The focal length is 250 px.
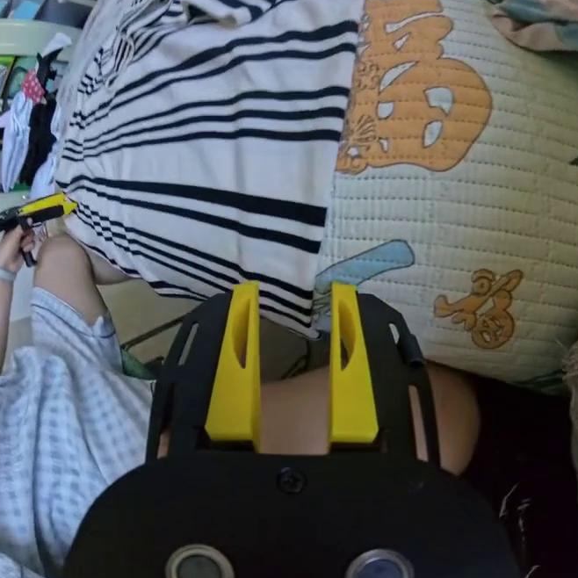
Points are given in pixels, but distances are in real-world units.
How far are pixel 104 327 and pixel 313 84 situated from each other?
45.2cm

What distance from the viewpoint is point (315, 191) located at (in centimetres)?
14.6

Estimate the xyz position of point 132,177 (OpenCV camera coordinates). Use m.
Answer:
(-0.180, -0.128, 0.235)

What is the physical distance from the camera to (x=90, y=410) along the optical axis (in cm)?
22.2

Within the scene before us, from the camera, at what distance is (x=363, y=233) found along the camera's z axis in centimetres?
13.9

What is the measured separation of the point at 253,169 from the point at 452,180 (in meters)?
0.13

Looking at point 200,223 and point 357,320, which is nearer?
point 357,320

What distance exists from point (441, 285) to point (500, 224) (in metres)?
0.05

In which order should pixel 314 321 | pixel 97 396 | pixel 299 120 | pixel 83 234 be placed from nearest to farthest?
pixel 299 120
pixel 314 321
pixel 97 396
pixel 83 234

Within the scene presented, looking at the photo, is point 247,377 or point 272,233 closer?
point 247,377

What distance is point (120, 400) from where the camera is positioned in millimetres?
249

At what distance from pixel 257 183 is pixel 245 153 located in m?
0.03

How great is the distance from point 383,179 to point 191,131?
6.60 inches

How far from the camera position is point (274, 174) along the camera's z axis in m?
0.16

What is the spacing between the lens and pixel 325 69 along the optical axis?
0.407 ft

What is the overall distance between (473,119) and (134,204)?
1.024 feet

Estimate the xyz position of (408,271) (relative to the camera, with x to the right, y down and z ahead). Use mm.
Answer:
(68, -10, 131)

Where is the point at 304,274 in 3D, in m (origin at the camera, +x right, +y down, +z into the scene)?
(0.010, -0.010, 0.163)

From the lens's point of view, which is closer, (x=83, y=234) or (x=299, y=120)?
(x=299, y=120)

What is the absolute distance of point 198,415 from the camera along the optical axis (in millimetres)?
62

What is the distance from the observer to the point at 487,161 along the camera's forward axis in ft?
0.32

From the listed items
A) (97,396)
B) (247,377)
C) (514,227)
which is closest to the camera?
(247,377)

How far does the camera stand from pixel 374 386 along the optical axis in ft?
0.23
